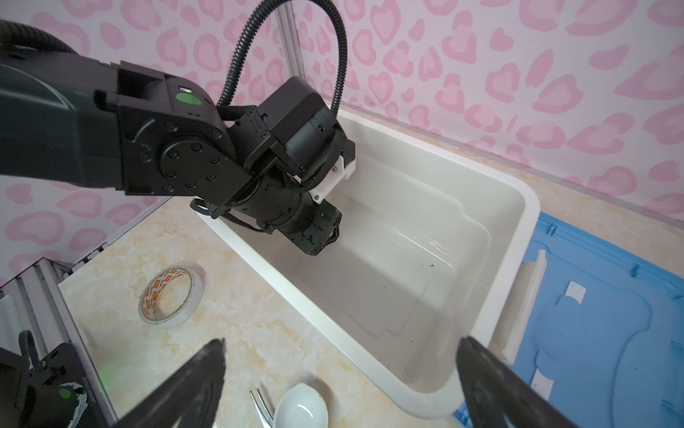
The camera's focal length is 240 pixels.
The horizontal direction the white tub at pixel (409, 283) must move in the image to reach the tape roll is left.
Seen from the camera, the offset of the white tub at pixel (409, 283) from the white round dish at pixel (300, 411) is 0.158 m to the right, 0.125 m up and 0.083 m forward.
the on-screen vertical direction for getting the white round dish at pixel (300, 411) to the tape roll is up
